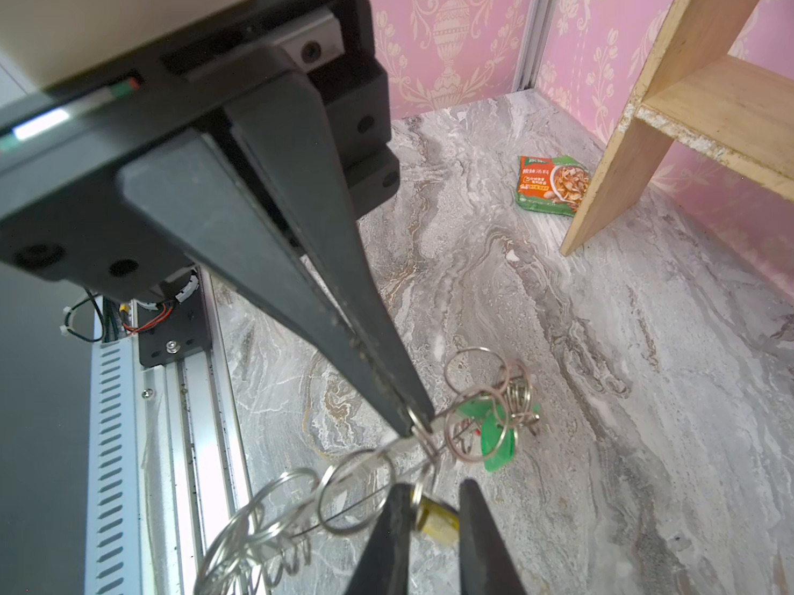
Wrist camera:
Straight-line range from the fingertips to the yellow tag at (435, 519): 6 millimetres.
